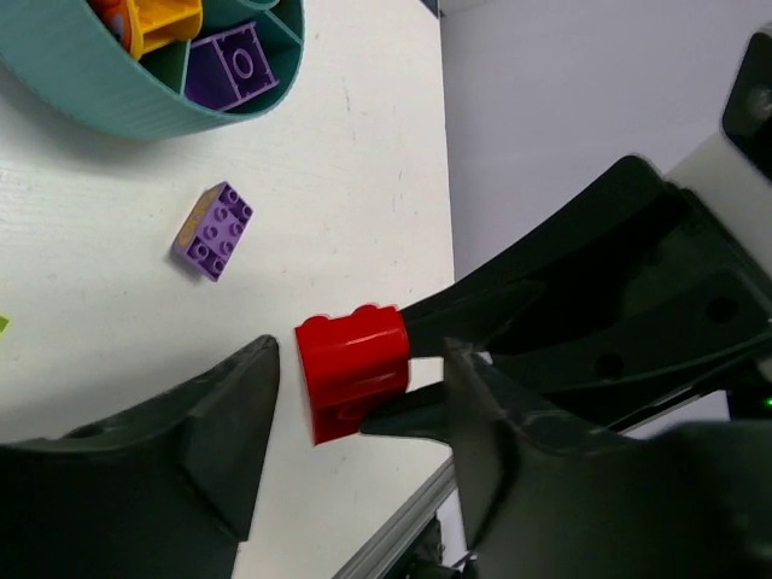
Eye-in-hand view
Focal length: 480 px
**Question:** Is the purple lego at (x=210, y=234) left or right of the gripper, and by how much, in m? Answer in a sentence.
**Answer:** The lateral move that lines the hand up with the purple lego at (x=210, y=234) is 0.10 metres to the left.

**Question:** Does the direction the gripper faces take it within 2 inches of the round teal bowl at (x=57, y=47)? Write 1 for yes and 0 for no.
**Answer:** 0

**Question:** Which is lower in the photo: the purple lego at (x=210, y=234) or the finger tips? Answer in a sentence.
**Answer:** In the photo, the finger tips appear lower than the purple lego at (x=210, y=234).

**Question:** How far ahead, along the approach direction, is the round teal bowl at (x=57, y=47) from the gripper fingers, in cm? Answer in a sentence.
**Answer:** The fingertips would come level with the round teal bowl at (x=57, y=47) after a forward move of 11 centimetres.

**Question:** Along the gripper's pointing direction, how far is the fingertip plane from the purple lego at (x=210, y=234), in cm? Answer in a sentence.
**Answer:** Along the gripper's pointing direction, the purple lego at (x=210, y=234) lies ahead of the fingertips by 14 centimetres.

